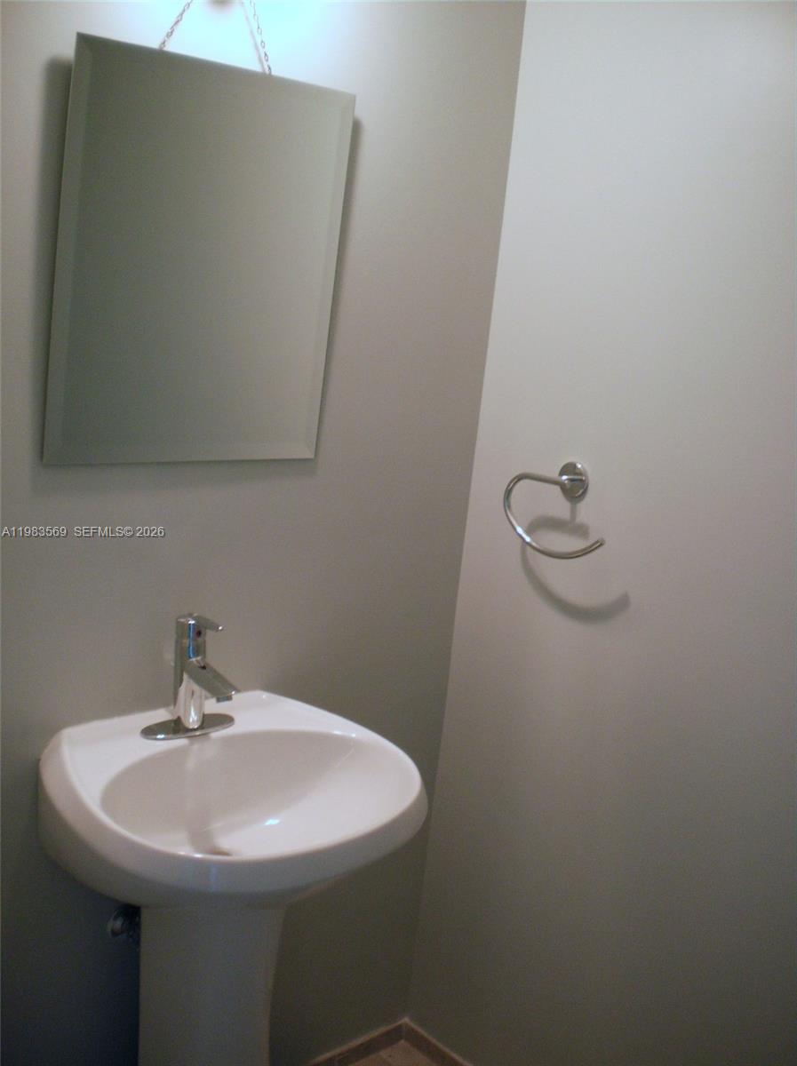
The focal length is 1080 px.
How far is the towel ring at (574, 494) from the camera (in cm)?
180.3
